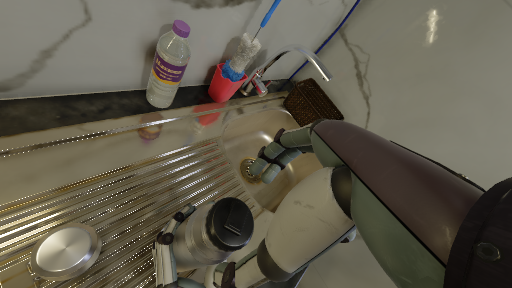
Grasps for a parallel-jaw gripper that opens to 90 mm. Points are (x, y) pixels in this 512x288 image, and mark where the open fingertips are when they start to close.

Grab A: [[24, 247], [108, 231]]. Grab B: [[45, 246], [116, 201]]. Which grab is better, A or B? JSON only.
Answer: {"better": "A", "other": "finger_hits_object"}

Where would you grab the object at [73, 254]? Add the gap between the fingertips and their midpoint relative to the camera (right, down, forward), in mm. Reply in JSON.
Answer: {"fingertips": [[29, 286], [101, 223]], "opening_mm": 87, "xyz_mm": [-252, 145, 258]}

